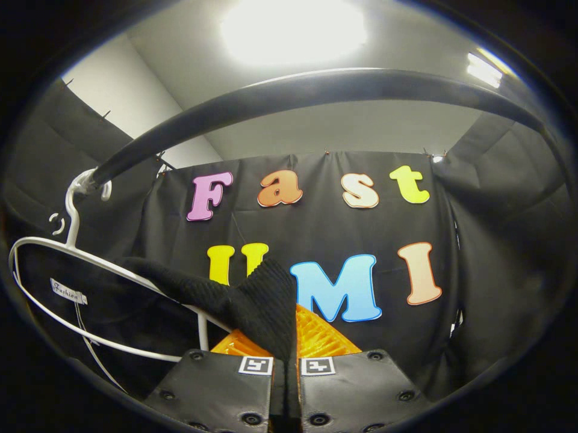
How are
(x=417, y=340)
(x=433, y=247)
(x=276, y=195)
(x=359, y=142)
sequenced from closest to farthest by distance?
(x=417, y=340) < (x=433, y=247) < (x=276, y=195) < (x=359, y=142)

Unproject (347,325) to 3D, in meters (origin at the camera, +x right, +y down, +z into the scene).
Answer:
(0.199, 0.417, 0.534)

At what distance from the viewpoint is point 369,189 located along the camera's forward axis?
0.846 meters

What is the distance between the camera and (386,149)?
85.94 inches

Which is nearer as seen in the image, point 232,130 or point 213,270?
point 213,270

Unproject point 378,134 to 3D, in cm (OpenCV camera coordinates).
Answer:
(109.6, -115.0, 199.6)

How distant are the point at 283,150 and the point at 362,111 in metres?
1.221

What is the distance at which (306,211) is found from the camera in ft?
2.748

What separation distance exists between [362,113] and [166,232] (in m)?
2.230

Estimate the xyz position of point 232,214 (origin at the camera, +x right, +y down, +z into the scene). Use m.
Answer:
(-0.270, -0.009, 0.890)

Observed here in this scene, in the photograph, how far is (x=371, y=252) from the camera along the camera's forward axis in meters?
0.671

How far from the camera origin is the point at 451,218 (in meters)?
0.632

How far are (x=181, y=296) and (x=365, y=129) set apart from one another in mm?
2455

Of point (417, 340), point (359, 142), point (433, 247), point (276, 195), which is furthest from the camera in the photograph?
point (359, 142)

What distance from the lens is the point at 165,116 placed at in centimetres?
169.0

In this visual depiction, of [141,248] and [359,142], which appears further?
[359,142]

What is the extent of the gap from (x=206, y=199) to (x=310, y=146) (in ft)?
6.132

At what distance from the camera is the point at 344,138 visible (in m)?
2.177

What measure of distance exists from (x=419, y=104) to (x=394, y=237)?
196.4 cm

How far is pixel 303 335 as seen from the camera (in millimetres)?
88

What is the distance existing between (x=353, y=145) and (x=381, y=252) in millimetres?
2049

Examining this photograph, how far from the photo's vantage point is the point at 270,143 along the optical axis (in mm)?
2426
